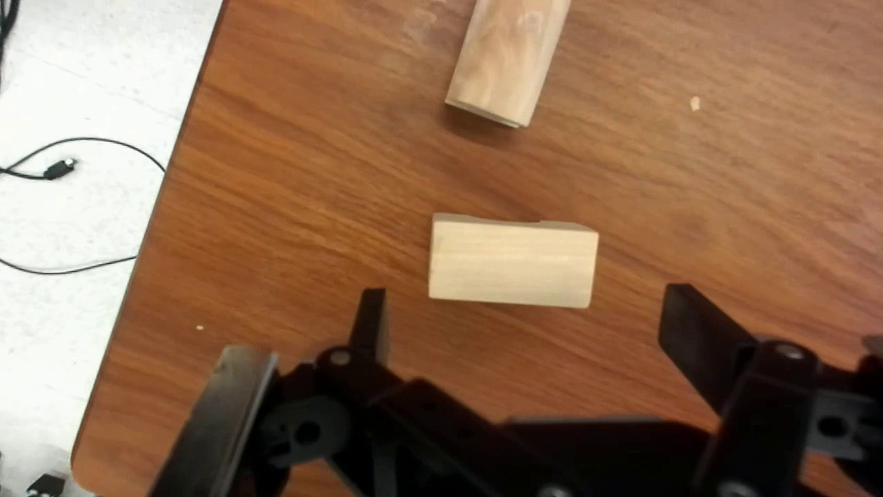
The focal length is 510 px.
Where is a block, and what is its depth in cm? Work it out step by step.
Position in the image: (507, 263)
Opposite edges: (430, 255), (594, 267)
Size in the image = sqrt((594 - 430)^2 + (267 - 255)^2) = 164 px
Actual size ≈ 5.9 cm
Depth = focal length * actual size / size in the image = 510 * 5.9 / 164 = 18.3 cm
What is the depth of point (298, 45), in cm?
20.1
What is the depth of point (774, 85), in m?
0.20
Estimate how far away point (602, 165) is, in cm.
21.0
